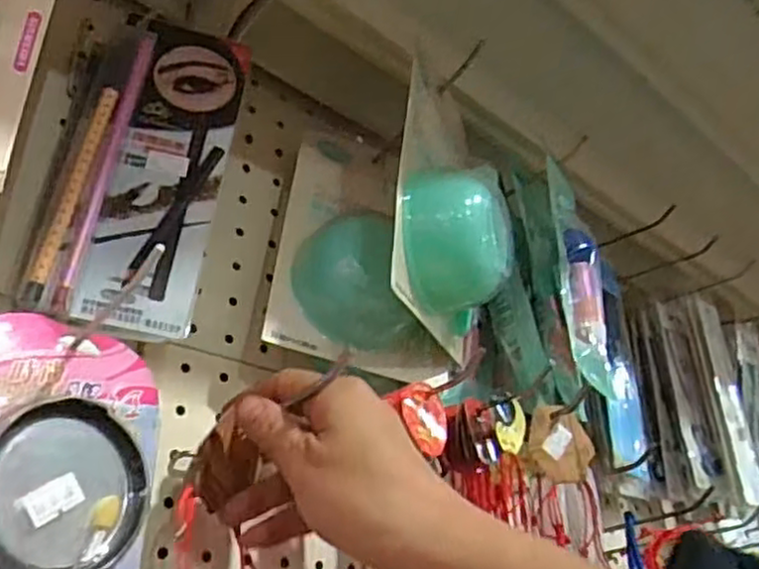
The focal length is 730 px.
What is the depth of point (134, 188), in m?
0.372
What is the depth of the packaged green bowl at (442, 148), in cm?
44.6
